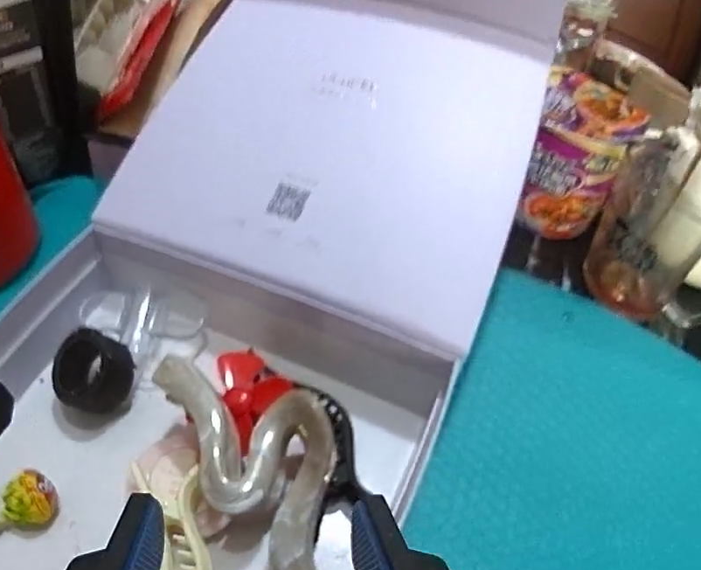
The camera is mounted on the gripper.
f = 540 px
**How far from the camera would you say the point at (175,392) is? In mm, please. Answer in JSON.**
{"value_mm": 219}

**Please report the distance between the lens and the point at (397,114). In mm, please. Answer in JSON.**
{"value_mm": 295}

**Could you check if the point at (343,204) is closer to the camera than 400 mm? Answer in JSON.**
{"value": true}

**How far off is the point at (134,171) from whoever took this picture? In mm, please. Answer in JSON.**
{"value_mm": 297}

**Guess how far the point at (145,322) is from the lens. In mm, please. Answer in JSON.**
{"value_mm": 301}

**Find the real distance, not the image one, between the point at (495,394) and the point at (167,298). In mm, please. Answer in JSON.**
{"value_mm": 197}

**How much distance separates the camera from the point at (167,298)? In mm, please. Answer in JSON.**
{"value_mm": 303}

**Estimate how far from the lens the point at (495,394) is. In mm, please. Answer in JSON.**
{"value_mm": 294}

